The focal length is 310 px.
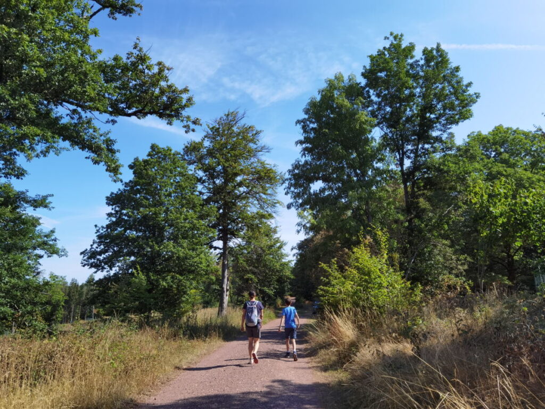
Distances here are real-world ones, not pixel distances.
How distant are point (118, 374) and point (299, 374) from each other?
3869mm

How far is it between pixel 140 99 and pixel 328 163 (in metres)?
10.1

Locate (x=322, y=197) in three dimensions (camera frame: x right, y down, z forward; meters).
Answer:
(2.88, -0.39, 17.72)

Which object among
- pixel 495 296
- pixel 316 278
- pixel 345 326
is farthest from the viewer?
pixel 316 278

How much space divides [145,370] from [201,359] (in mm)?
3000

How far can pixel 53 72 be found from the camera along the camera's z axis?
9734mm

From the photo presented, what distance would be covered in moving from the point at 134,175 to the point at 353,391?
1663 cm

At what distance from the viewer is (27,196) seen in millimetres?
18875

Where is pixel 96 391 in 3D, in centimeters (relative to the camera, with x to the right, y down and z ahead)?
(-286, 304, 498)

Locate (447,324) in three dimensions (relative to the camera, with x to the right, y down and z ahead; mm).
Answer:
(3388, 2319, 5914)

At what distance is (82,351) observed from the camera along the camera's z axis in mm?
6172

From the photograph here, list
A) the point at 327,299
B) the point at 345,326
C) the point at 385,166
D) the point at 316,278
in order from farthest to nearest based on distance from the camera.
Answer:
1. the point at 316,278
2. the point at 385,166
3. the point at 327,299
4. the point at 345,326

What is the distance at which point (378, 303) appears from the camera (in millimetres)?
8953

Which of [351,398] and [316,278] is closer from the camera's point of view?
[351,398]

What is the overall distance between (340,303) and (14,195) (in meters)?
19.1

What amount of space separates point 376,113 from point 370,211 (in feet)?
22.9

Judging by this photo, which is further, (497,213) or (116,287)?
(116,287)

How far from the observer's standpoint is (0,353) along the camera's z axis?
5672 millimetres

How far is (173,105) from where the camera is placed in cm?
1309

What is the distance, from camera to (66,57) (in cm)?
980

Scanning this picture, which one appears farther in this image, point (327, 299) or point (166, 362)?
point (327, 299)

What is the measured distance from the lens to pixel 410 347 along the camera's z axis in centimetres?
595

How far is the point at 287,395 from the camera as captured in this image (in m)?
5.50
